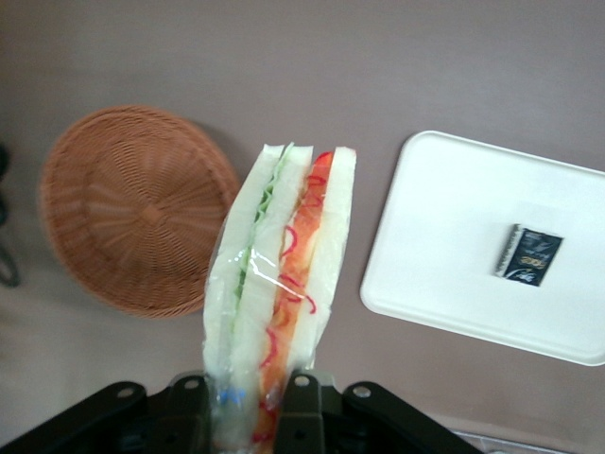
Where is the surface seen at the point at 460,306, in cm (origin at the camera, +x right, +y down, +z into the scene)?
(22.7, 11.0, 53.4)

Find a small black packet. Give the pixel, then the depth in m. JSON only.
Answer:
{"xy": [527, 255], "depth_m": 0.500}

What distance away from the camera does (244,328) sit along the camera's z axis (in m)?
0.12

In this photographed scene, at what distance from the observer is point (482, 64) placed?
45.0 cm

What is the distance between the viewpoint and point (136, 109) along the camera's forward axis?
17.89 inches

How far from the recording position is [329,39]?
46.1 centimetres

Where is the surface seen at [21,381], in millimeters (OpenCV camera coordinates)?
(-510, 269, 656)

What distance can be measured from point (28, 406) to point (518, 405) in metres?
0.84

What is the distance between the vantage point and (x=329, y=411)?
9.9 cm

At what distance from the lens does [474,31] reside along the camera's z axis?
1.449ft

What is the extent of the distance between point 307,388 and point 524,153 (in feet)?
1.59

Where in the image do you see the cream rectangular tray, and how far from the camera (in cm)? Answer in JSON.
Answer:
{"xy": [454, 255], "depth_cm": 51.5}

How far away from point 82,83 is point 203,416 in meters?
0.56

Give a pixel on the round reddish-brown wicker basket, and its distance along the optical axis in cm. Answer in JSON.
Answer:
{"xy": [132, 207], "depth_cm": 53.6}

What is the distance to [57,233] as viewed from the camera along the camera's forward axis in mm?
523

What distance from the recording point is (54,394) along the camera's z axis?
0.66 meters

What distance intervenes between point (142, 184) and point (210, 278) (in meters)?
0.45

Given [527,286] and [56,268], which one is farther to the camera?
[56,268]

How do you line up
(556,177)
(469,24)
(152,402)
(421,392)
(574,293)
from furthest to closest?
(421,392), (574,293), (556,177), (469,24), (152,402)

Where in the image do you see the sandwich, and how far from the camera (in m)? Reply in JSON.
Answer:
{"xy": [279, 285], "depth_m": 0.125}

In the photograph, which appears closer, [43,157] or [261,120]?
[261,120]
